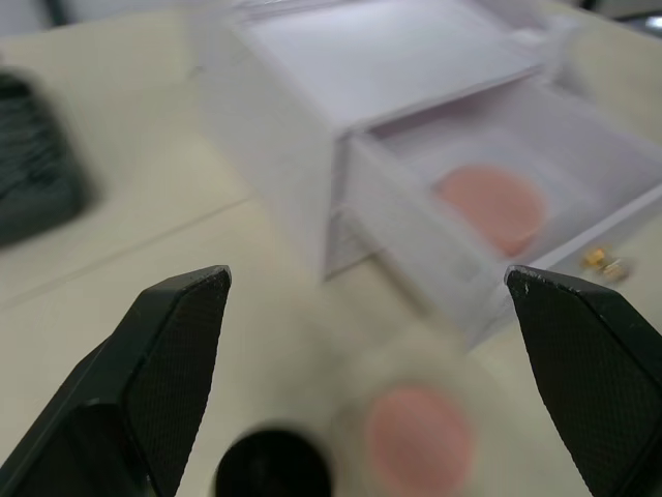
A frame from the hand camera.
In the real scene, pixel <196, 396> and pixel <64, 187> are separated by 27.1 centimeters, point to point.
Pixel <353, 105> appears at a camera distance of 19.3 centimeters.
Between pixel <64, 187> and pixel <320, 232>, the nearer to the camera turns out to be pixel <320, 232>.
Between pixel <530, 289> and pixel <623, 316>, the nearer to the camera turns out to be pixel <623, 316>.
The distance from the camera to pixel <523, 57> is 24.7 centimeters.
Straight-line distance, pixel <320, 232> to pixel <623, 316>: 18.7 centimeters.
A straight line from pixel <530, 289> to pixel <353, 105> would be 13.1 centimeters long.
